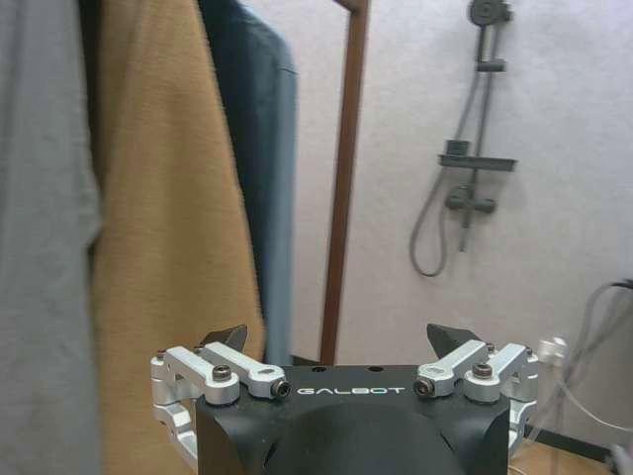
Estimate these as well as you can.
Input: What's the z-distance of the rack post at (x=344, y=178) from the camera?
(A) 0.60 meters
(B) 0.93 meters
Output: (B) 0.93 meters
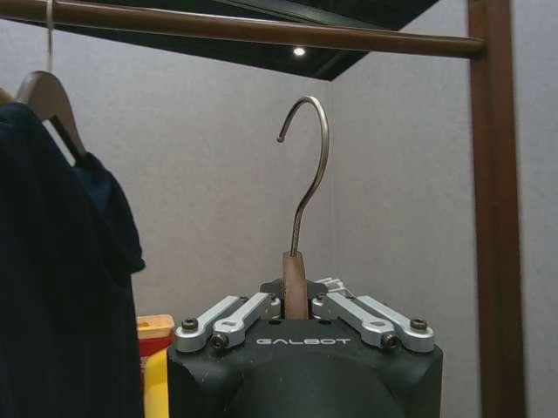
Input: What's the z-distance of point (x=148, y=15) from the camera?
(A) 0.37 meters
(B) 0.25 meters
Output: (A) 0.37 meters
